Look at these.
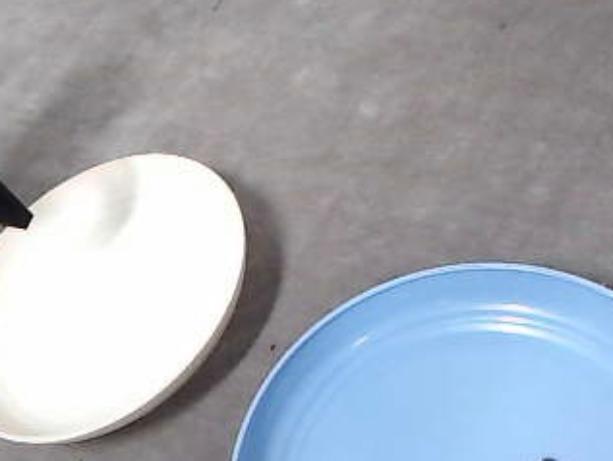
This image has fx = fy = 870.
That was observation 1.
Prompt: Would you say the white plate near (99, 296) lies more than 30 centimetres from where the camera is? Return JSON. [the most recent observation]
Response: {"estimate": true}

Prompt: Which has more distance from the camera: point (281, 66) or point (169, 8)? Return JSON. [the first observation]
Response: {"estimate": "point (169, 8)"}

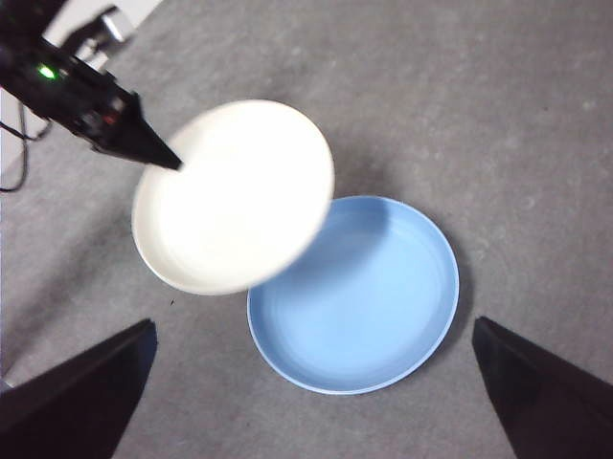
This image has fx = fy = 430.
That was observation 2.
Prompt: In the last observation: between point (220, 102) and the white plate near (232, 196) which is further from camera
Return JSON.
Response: {"estimate": "point (220, 102)"}

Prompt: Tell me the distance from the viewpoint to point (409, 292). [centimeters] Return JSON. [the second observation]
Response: {"estimate_cm": 40.0}

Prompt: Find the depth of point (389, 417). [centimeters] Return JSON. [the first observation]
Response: {"estimate_cm": 39.6}

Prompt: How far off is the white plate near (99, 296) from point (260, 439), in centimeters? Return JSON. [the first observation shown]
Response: {"estimate_cm": 16.8}

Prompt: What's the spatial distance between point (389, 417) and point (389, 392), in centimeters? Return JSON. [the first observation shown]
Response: {"estimate_cm": 1.2}

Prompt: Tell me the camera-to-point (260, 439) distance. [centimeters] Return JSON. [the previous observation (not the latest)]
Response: {"estimate_cm": 39.6}

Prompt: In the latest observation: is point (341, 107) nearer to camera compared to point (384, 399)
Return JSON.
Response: {"estimate": false}

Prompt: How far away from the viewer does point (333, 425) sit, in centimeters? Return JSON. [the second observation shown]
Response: {"estimate_cm": 36.1}

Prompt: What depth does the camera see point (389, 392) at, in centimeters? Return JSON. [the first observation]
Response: {"estimate_cm": 40.3}

